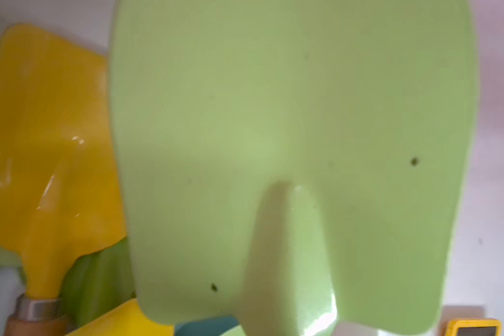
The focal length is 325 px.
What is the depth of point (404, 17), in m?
0.05
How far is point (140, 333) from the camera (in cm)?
13.5
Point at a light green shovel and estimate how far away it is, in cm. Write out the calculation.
Position in the image: (292, 112)
Endpoints: (114, 146), (470, 146)
Apparent size = 470 - 114 = 356 px
Real size ≈ 6.3 cm
Distance from the camera = focal length * real size / apparent size = 325 * 6.3 / 356 = 5.8 cm
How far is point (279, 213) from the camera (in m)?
0.06
